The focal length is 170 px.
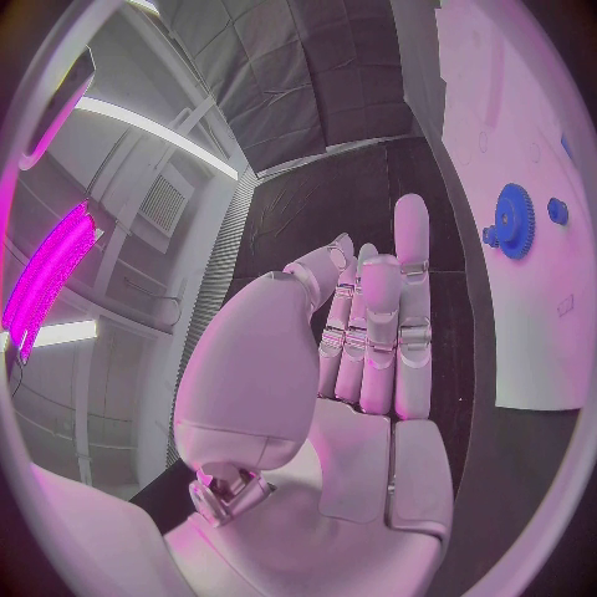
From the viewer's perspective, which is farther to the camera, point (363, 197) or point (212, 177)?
point (212, 177)

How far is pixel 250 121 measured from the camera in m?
0.85

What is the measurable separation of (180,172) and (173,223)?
533 mm

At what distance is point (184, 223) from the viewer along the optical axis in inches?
67.62

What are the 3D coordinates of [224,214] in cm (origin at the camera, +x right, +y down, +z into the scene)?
(-77.6, -69.9, 153.0)

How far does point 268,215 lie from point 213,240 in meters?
0.68

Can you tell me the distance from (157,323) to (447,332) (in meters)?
2.35

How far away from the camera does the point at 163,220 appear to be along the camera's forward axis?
4.849ft

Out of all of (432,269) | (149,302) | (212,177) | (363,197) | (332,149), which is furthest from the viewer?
(212,177)

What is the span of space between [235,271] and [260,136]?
0.82m

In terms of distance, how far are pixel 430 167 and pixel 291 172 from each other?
1.01m

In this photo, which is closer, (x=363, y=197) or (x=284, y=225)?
(x=363, y=197)

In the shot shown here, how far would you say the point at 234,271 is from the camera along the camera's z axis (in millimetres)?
1201

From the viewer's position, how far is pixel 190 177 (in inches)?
66.22

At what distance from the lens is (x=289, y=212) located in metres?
1.08

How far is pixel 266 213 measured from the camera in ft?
3.96

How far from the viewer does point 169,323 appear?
151.0 centimetres

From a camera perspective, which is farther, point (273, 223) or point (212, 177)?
point (212, 177)

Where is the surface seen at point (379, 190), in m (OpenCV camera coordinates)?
(0.429, -0.476, 0.784)

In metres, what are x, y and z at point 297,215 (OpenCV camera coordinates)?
(-0.019, -0.434, 1.029)

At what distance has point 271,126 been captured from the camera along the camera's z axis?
0.88m

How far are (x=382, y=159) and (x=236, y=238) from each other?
46.61 inches

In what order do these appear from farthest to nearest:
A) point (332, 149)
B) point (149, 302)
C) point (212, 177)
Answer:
point (212, 177)
point (149, 302)
point (332, 149)
